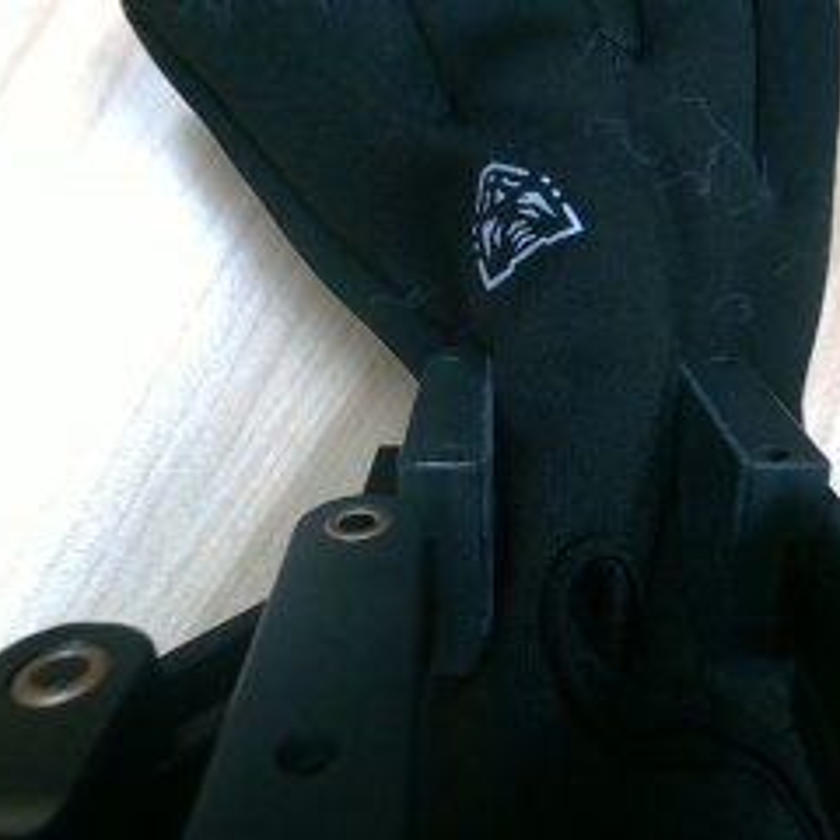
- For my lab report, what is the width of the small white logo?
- 13 mm
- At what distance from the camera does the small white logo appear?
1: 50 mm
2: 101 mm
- 2: 101 mm
